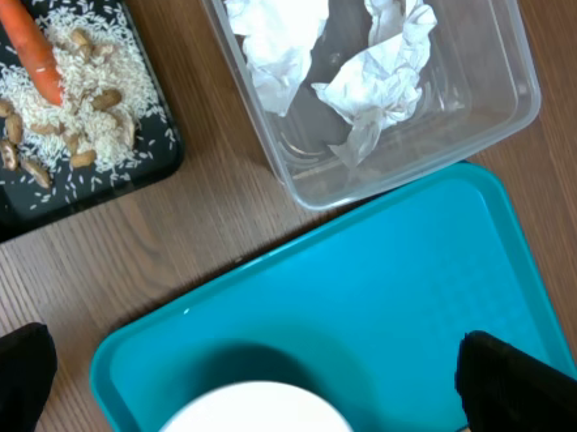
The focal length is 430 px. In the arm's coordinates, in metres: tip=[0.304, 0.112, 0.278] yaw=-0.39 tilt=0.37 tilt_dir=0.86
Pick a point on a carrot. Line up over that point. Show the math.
Carrot: at (34, 48)
Where the gripper would land: (219, 202)
Offset right in the picture ~ -0.142 m
Offset up in the picture ~ 0.121 m
Picture right, in the arm's axes = (cos(yaw), sin(yaw)) = (cos(-0.39), sin(-0.39)) = (0.925, -0.380)
Picture up, in the arm's axes = (-sin(yaw), cos(yaw)) = (0.380, 0.925)
Move = offset right * picture right + offset up * picture up = -0.142 * (0.925, -0.380) + 0.121 * (0.380, 0.925) = (-0.085, 0.166) m
Goal = tip + move = (0.304, 0.112) + (-0.085, 0.166) = (0.219, 0.278) m
Length of the move = sqrt((-0.085)**2 + 0.166**2) = 0.186 m
Already lined up (within 0.02 m)? 0.186 >= 0.02, so no
